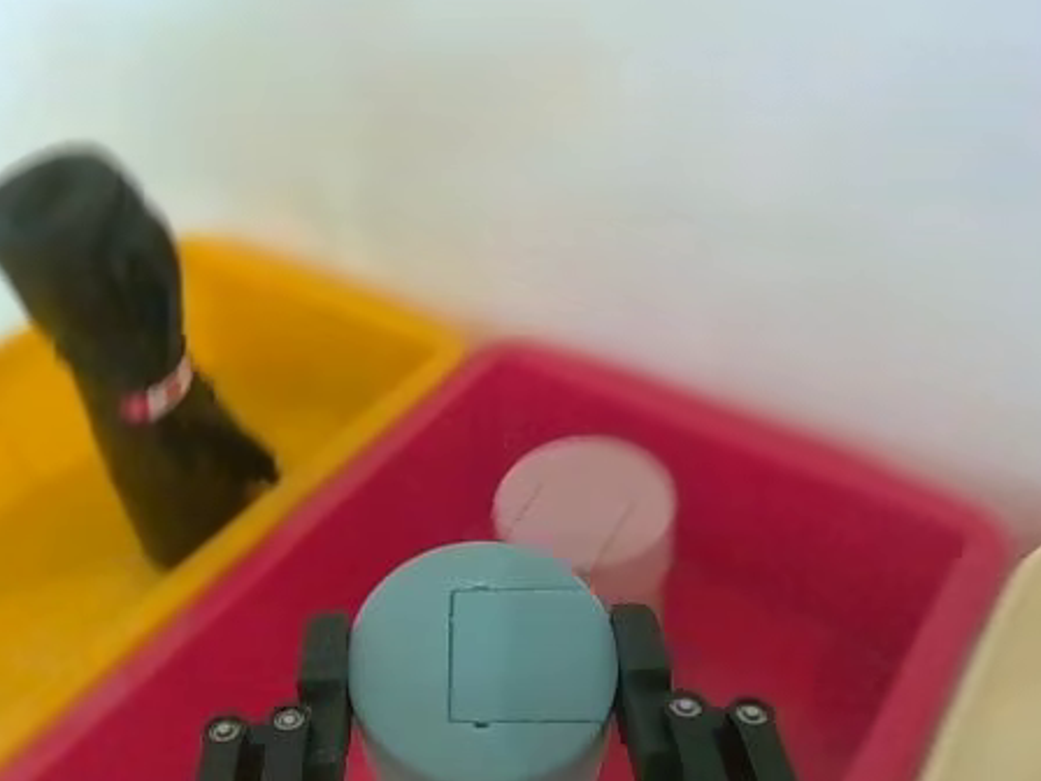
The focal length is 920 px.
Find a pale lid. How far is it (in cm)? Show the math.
Pixel: (584, 512)
Opposite edges: (517, 462), (670, 550)
Span in pixels = sqrt((670 - 517)^2 + (550 - 462)^2) = 177 px
Real span: about 5.1 cm
Depth = focal length * real span / span in pixels = 920 * 5.1 / 177 = 26.5 cm
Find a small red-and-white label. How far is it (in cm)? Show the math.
Pixel: (156, 389)
Opposite edges: (126, 420), (191, 375)
Span in pixels = sqrt((191 - 126)^2 + (420 - 375)^2) = 79 px
Real span: about 2.6 cm
Depth = focal length * real span / span in pixels = 920 * 2.6 / 79 = 30.3 cm
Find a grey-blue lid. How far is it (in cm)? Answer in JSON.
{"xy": [477, 691], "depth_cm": 15.7}
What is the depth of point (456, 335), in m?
0.35
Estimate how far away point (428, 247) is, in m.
0.36
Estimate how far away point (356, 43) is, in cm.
32.1
